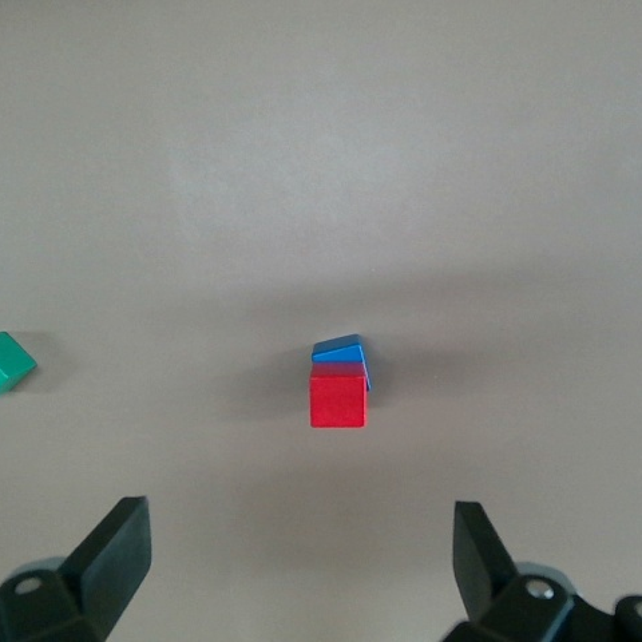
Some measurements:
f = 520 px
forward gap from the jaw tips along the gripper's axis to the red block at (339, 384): 11.5 in.
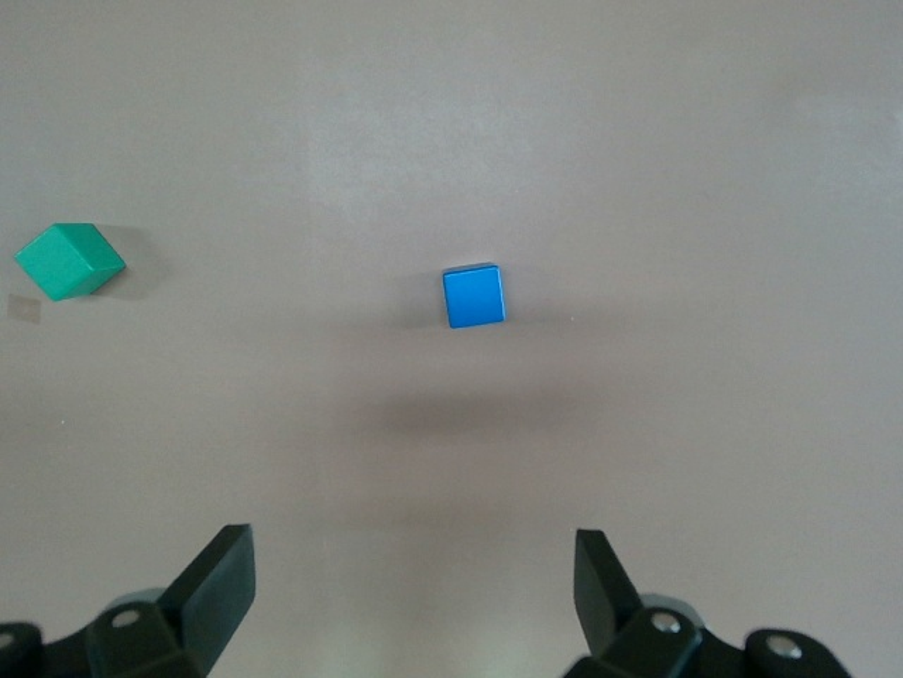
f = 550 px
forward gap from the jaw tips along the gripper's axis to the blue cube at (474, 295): 12.8 in.
